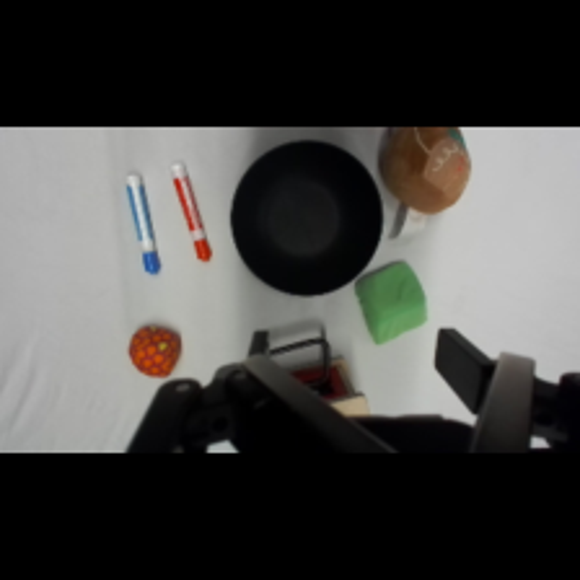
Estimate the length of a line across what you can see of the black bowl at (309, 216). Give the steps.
Real size: about 17.8 cm
Edge pixels: (231, 217), (381, 217)
Size in pixels = 381 - 231 = 150 px
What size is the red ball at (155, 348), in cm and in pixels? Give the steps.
Real size: about 6.7 cm
Edge pixels: (155, 324), (155, 376)
Size in pixels = 376 - 324 = 52 px
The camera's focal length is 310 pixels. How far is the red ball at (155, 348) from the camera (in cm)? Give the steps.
Distance = focal length * real size / size in pixels = 310 * 6.7 / 52 = 39.9 cm
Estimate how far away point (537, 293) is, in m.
0.47
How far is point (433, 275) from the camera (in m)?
0.46
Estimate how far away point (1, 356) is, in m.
0.44
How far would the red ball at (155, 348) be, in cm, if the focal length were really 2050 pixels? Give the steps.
Distance = focal length * real size / size in pixels = 2050 * 6.7 / 52 = 264.1 cm
